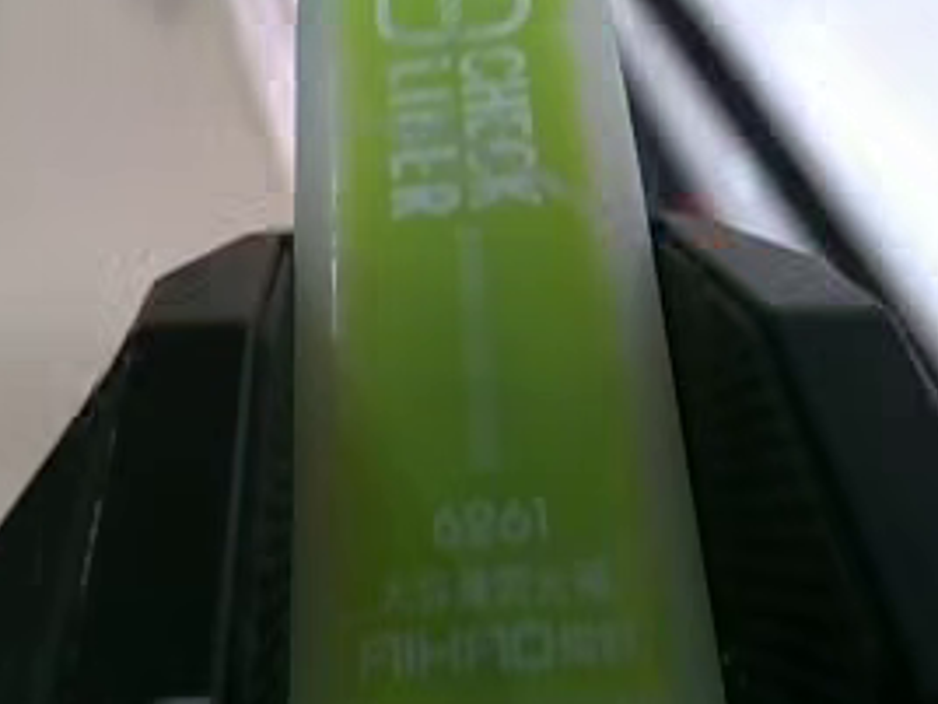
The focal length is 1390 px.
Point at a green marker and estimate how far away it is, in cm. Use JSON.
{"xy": [505, 691], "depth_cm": 7.5}
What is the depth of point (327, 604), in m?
0.079
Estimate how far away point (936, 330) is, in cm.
21.3
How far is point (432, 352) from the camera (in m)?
0.085
